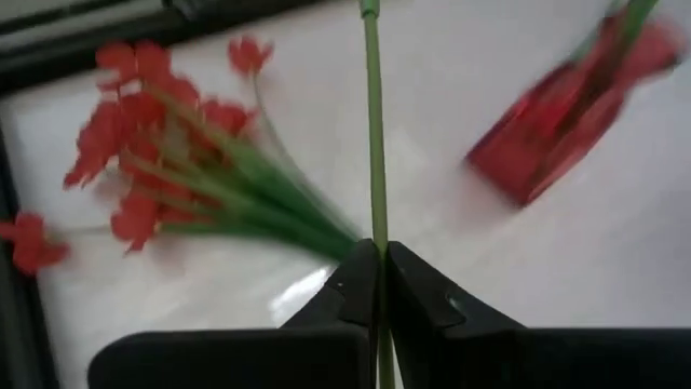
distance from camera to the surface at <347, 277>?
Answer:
approx. 79 mm
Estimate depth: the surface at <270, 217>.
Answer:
approx. 195 mm
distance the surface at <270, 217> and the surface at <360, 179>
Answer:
approx. 67 mm
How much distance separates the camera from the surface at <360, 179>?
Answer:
approx. 232 mm
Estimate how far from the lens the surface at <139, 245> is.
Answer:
approx. 183 mm
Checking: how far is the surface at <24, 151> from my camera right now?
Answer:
approx. 215 mm
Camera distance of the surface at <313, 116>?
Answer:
approx. 250 mm
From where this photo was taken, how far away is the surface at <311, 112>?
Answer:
approx. 251 mm
